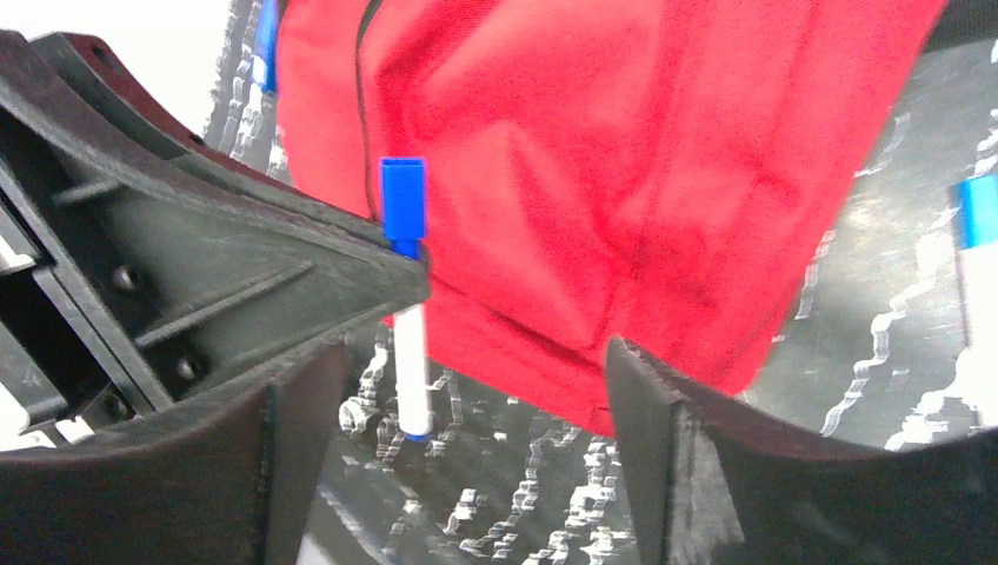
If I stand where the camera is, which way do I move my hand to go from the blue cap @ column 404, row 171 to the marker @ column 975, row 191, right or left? right
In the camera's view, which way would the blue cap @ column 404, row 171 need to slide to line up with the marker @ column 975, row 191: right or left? right
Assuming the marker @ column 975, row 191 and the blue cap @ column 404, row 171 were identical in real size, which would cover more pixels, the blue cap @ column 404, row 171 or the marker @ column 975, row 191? the blue cap
